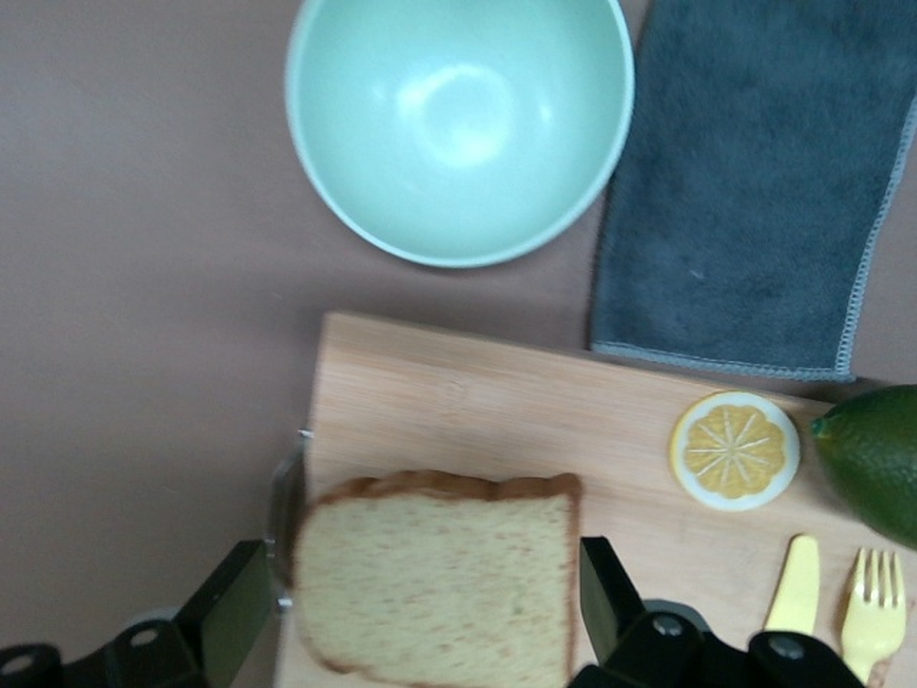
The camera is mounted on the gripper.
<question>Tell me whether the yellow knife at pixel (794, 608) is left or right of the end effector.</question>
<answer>right</answer>
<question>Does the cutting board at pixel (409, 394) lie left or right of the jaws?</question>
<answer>left</answer>
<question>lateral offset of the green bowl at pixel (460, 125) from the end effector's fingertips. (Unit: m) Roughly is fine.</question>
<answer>right 0.01 metres</answer>
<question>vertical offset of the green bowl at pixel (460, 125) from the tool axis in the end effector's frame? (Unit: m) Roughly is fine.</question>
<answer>up 0.15 metres</answer>
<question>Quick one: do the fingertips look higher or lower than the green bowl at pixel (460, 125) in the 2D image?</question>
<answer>lower</answer>
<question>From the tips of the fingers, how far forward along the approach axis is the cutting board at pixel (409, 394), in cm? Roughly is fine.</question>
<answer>12 centimetres</answer>
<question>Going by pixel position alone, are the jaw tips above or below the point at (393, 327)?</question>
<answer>below</answer>
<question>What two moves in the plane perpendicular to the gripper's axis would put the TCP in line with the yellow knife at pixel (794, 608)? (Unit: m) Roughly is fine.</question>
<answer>right 0.17 metres and down 0.08 metres</answer>
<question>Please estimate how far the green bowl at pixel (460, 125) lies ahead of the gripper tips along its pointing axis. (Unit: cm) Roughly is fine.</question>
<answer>11 centimetres</answer>
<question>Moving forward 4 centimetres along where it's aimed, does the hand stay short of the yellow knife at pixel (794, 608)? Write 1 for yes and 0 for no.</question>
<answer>1</answer>
